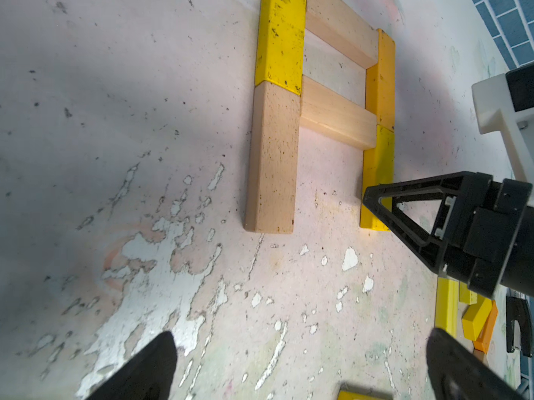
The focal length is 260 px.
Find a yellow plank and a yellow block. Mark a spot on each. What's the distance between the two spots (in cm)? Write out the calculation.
Yellow plank: at (381, 74), depth: about 24.5 cm
Yellow block: at (280, 51), depth: about 16.9 cm
Difference in the image plane: about 9.3 cm
Depth difference = 24.5 - 16.9 = 7.6 cm
Total distance = sqrt(difference in the image plane^2 + depth difference^2) = sqrt(9.3^2 + 7.6^2) = 12.0 cm
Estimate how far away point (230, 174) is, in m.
0.156
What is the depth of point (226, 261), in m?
0.151
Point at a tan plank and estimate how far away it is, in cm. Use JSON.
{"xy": [333, 22], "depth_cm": 20.4}
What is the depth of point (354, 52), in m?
0.229
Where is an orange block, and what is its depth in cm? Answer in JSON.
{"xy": [482, 342], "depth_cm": 39.1}
